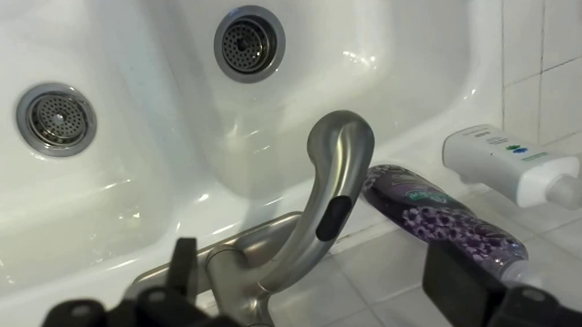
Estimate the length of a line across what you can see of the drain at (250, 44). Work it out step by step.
Real span ≈ 11.2 cm
Edges: (215, 44), (285, 44)
Span in the image = 285 − 215 = 70 px
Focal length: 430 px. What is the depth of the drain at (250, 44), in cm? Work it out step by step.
Distance from the camera = focal length × real span ÷ span in the image = 430 × 11.2 ÷ 70 = 68.8 cm
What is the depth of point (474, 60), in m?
0.56
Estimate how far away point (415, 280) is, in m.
0.52
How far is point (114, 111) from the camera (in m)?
0.66
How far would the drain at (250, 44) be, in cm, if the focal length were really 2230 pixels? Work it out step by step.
Distance from the camera = focal length × real span ÷ span in the image = 2230 × 11.2 ÷ 70 = 356.8 cm
